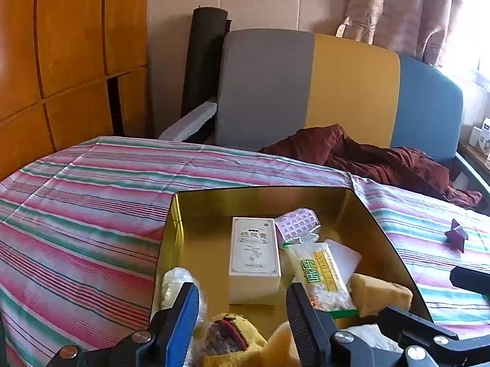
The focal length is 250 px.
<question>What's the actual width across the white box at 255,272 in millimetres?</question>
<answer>50 millimeters</answer>
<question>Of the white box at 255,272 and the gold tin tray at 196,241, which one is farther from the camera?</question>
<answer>the gold tin tray</answer>
